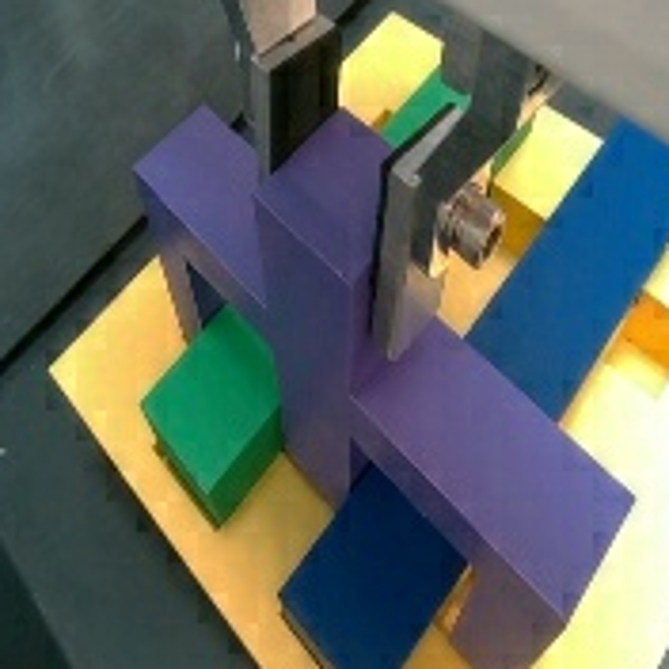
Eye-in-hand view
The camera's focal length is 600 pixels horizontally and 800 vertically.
### Which lies at the greater depth: the spot at pixel (579, 115) or the spot at pixel (309, 245)? Use a full sentence.
Looking at the spot at pixel (579, 115) and the spot at pixel (309, 245), the one further back is the spot at pixel (579, 115).

### Say how far the spot at pixel (309, 245) is from the spot at pixel (397, 298). Report lengths in inches. Use a full sentence.
The Euclidean distance from the spot at pixel (309, 245) to the spot at pixel (397, 298) measures 0.8in.

### How far does the camera sit from the spot at pixel (397, 298)? Report lengths in inches. Use a full sentence.
The distance between the lens and the spot at pixel (397, 298) is 5.0in.

### From where this photo was taken, how far away is the spot at pixel (420, 165)? Report lengths in inches. Use a full sentence.
From the look of it, the spot at pixel (420, 165) is 4.4in from the camera.

### The spot at pixel (131, 496) closer than the spot at pixel (191, 480)?
No.

